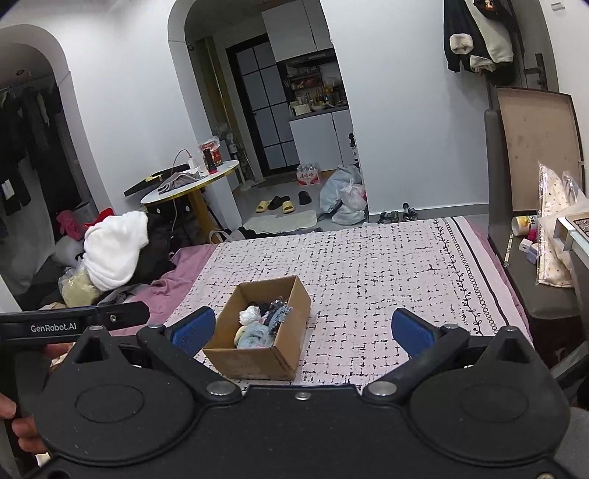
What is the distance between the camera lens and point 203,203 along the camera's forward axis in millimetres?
1396

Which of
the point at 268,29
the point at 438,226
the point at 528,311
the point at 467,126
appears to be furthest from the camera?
the point at 268,29

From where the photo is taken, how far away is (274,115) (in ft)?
10.755

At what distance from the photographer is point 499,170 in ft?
2.258

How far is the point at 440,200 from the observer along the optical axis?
1.668 meters

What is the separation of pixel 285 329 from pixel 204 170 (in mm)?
1170

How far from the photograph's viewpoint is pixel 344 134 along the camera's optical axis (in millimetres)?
2723

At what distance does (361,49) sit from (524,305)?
5.045 ft

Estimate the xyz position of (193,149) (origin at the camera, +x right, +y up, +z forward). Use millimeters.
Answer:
(-818, 697, 1863)

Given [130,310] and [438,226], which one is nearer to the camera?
[130,310]

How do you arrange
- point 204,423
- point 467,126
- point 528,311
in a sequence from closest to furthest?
point 204,423
point 528,311
point 467,126

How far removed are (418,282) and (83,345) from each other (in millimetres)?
651

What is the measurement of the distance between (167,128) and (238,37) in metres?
2.016

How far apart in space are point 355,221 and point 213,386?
1.879 meters

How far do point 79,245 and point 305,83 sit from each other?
119.84 inches

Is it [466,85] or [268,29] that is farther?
[268,29]

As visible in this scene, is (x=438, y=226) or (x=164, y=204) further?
(x=164, y=204)

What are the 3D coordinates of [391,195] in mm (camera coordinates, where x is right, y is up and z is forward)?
(591, 318, 1749)

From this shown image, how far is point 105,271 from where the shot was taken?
85.2 centimetres

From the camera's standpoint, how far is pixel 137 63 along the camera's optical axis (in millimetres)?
1475

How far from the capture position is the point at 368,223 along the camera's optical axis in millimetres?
1751

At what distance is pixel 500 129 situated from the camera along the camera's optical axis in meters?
0.647

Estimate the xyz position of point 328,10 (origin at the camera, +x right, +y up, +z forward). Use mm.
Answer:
(154, 1385, 1194)
